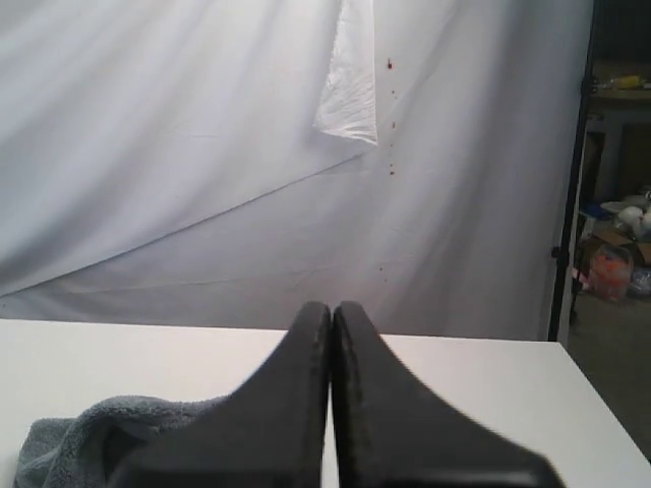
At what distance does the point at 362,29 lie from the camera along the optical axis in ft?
3.712

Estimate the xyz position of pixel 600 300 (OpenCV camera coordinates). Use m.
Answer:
(1.394, 0.386, 2.556)

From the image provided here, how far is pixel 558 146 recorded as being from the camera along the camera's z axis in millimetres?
1209

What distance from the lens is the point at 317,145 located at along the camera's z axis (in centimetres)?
119.9

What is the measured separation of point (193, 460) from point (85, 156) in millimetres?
1284

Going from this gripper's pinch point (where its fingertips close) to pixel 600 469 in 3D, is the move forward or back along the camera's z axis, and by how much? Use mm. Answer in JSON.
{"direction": "forward", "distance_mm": 367}

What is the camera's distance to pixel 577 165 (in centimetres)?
119.6

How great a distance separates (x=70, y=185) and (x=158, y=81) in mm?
333

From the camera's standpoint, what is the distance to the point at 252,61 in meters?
1.148

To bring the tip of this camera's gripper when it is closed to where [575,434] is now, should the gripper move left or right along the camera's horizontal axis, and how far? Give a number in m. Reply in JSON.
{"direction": "right", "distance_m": 0.264}

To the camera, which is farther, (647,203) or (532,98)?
(647,203)

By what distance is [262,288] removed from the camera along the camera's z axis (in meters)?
1.290

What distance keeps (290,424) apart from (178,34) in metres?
1.198

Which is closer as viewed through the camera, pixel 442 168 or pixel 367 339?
pixel 367 339

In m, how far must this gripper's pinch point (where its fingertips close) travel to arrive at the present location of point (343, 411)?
0.035

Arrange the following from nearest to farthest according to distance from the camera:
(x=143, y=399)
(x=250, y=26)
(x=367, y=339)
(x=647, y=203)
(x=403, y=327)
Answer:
(x=367, y=339)
(x=143, y=399)
(x=250, y=26)
(x=403, y=327)
(x=647, y=203)

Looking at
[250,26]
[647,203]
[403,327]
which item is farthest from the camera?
[647,203]

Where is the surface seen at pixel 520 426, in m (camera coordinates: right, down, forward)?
(0.212, 0.219, 0.547)

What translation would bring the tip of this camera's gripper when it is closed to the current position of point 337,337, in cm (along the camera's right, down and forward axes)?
(0.1, -1.2, -2.2)

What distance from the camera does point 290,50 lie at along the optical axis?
114.3 centimetres

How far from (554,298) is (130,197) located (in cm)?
107.4

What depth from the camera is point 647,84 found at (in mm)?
3095

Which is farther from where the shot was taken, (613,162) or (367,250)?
(613,162)

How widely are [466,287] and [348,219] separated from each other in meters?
0.355

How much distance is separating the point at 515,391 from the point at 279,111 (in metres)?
0.809

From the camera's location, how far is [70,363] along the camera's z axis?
0.650m

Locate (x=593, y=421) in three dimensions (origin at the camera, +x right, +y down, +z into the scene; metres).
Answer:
(0.295, 0.217, 0.556)
